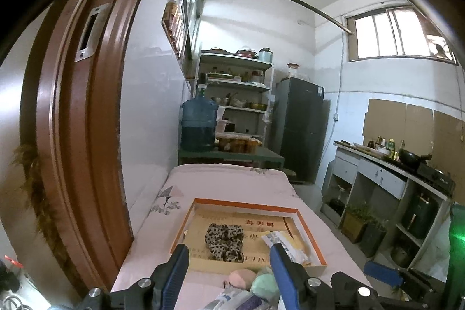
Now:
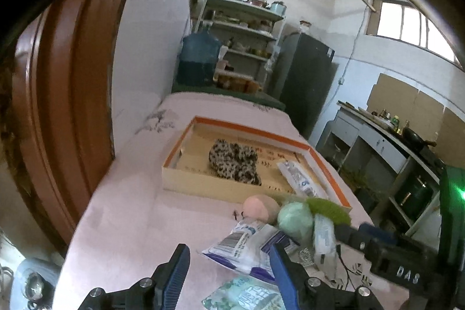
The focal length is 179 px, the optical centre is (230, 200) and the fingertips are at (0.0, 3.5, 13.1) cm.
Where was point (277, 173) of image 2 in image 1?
[263, 244]
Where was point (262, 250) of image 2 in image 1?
out of view
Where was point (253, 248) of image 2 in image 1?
[227, 309]
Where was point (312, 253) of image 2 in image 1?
out of view
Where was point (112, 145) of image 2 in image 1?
[130, 229]
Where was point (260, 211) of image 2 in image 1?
[240, 281]
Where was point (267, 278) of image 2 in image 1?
out of view
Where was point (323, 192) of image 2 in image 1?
[302, 254]
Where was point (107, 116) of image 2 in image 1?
[123, 208]
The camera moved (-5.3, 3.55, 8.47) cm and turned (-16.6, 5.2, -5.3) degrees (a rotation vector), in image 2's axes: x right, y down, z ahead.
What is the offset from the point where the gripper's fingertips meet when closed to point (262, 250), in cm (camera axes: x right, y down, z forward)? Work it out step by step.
Match in image 1: out of view, so can't triangulate
Estimated depth ≈ 13.9 cm
Right of the camera ≈ 2.5 cm
Down from the camera ≈ 4.1 cm
Offset = (right, down, depth) - fingertips = (2.5, 4.1, 13.9) - (0.0, 3.5, 13.1) = (2.5, 0.6, 0.8) cm
Would the fingertips close on that exact spot? maybe
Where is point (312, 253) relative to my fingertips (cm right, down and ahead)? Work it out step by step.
Match in image 1: out of view, so can't triangulate
Estimated depth ≈ 16.5 cm
Right of the camera ≈ 8.3 cm
Down from the camera ≈ 5.5 cm
Offset = (right, down, depth) - fingertips = (8.3, 5.5, 16.5) - (0.0, 3.5, 13.1) = (8.3, 2.0, 3.4) cm
Would the fingertips close on that exact spot? no
